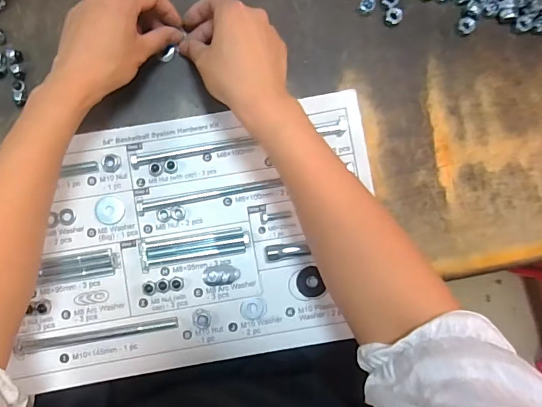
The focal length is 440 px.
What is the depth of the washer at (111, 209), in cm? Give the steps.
Edge pixels: (94, 210), (125, 210)
Actual span: about 3.0 cm
Span in pixels = 125 - 94 = 31 px
Distance = focal length * actual span / span in pixels = 440 * 3.0 / 31 = 42.6 cm
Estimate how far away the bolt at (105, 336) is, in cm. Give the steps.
Edge pixels: (16, 349), (177, 320)
Actual span: about 15.6 cm
Span in pixels = sqrt((177 - 16)^2 + (349 - 320)^2) = 164 px
Distance = focal length * actual span / span in pixels = 440 * 15.6 / 164 = 41.9 cm
